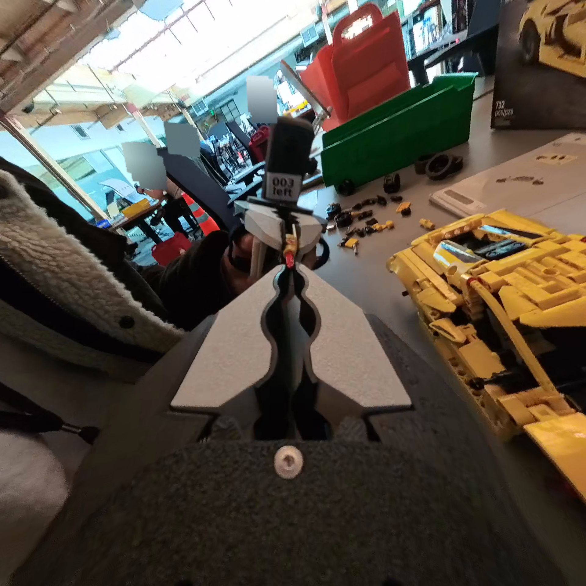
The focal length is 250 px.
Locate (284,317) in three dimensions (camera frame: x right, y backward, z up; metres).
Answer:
(-0.011, -0.315, -0.031)

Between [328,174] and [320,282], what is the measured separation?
494 mm

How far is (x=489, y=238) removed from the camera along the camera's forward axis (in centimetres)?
20.1

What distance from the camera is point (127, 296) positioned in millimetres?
251

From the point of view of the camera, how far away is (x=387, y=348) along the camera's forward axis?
81mm

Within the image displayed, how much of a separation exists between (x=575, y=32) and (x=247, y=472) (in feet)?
1.881

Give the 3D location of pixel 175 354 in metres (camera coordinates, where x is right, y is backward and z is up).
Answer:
(-0.038, -0.079, -0.020)

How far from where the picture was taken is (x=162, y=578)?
0.037 m

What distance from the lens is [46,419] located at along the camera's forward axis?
197 millimetres

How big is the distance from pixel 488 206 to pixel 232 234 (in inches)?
12.31

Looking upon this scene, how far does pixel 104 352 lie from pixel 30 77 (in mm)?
6102

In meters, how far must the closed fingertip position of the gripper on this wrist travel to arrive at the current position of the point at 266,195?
0.170

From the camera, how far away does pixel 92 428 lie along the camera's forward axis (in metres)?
0.223

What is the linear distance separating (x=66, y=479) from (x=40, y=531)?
0.033m

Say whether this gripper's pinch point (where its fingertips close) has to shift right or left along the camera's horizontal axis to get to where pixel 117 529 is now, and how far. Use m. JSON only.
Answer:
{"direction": "left", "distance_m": 0.029}

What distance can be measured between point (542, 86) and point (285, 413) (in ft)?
1.879

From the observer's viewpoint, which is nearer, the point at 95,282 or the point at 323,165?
the point at 95,282

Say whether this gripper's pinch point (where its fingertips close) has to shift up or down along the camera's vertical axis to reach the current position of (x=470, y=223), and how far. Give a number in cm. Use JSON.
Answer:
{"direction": "up", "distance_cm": 4.6}

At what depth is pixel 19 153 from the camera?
4.356 metres

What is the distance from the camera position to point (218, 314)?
0.098 m

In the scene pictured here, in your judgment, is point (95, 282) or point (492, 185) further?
point (492, 185)

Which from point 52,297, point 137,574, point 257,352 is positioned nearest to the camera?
point 137,574

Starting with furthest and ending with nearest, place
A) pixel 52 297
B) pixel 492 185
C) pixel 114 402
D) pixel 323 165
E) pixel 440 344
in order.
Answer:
pixel 323 165 > pixel 492 185 > pixel 114 402 > pixel 52 297 > pixel 440 344

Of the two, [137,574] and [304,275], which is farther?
[304,275]

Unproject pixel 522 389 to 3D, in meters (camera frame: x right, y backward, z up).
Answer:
(0.123, -0.132, -0.052)

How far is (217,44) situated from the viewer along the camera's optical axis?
471.7 centimetres

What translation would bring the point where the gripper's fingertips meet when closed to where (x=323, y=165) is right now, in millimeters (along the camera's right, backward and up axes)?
(64, -367, 255)
